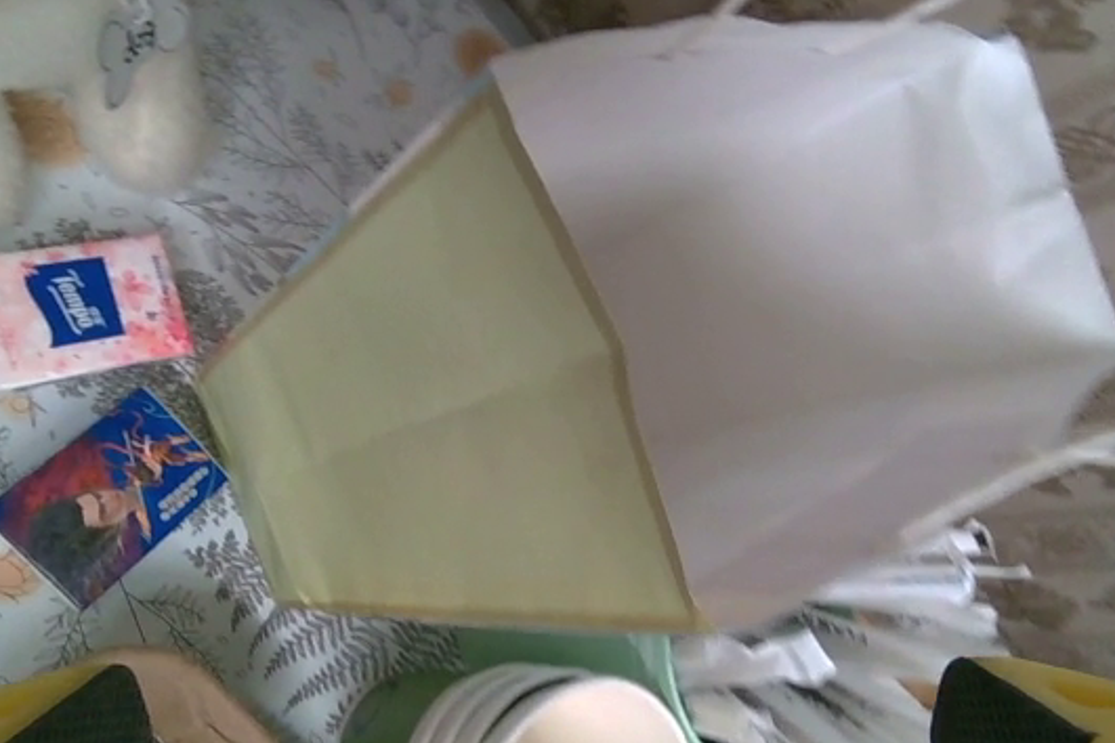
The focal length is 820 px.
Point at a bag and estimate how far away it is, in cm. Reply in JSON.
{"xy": [547, 420], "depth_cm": 15.6}
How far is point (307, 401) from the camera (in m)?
0.25
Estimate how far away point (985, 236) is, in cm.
25.3
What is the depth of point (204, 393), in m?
0.34
